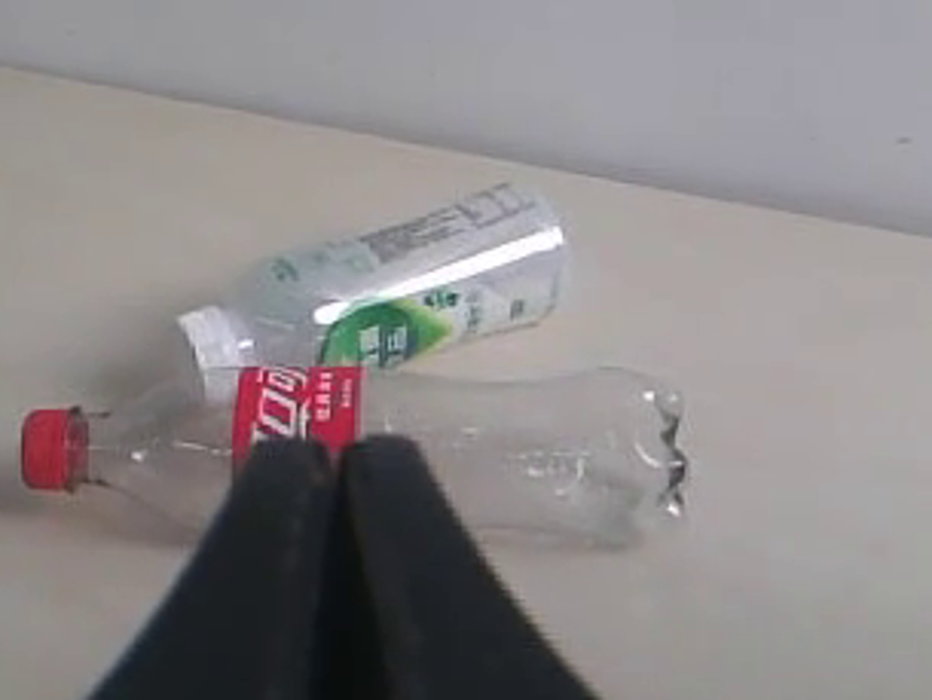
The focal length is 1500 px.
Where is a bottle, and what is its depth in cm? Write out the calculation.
Location: (475, 267)
Endpoints: (192, 357), (562, 239)
Size in pixels = sqrt((562 - 192)^2 + (357 - 239)^2) = 388 px
True size ≈ 17.0 cm
Depth = focal length * true size / size in pixels = 1500 * 17.0 / 388 = 65.7 cm
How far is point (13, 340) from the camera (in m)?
0.701
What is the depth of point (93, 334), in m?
0.702
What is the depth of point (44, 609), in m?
0.543
